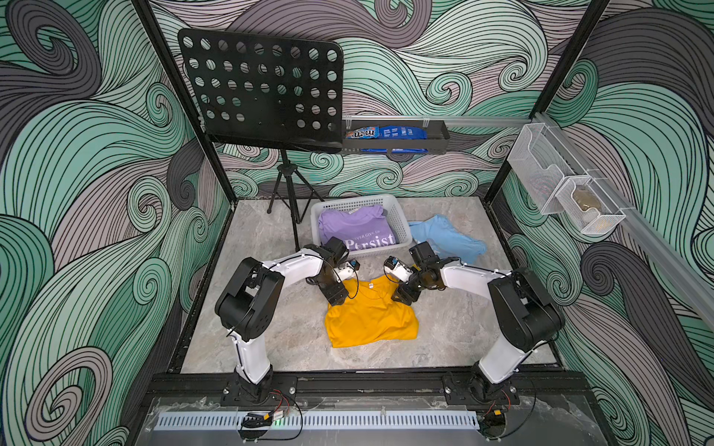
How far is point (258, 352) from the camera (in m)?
0.585
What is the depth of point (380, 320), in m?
0.856
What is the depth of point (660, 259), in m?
0.561
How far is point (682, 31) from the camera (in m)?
0.552
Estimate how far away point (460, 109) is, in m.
0.963
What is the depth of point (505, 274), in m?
0.531
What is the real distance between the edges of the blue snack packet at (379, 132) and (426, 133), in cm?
16.9
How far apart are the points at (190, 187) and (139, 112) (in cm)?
29.0
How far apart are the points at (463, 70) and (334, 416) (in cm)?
109.2
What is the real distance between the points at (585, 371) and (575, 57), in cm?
91.9
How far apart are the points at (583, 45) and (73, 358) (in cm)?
148.1
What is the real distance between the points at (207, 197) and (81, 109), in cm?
52.7
